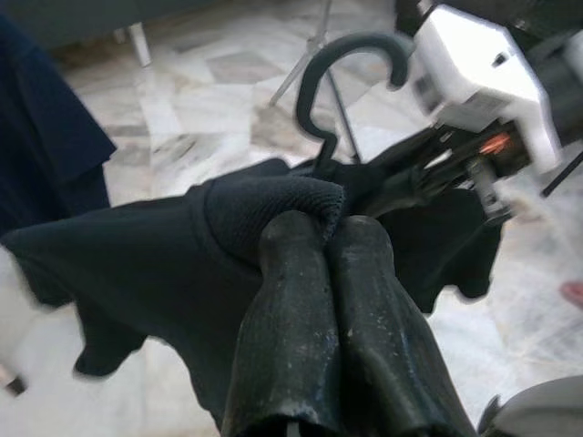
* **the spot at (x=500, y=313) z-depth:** 89.4 cm
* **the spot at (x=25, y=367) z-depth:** 78.3 cm
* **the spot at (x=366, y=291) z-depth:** 6.6 cm
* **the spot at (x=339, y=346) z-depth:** 6.0 cm
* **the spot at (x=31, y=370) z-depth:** 78.2 cm
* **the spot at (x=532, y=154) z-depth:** 15.8 cm
